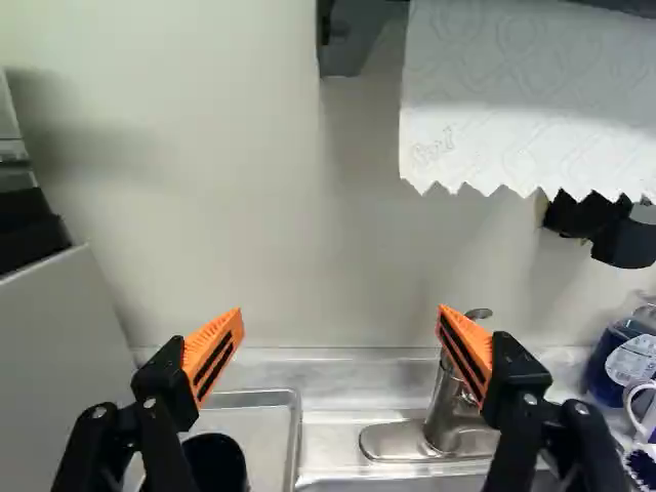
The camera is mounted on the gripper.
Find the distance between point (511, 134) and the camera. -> 15.5 cm.
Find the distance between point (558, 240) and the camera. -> 39.7 cm.
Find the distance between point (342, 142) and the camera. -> 33.1 cm.
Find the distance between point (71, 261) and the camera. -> 27.5 cm.
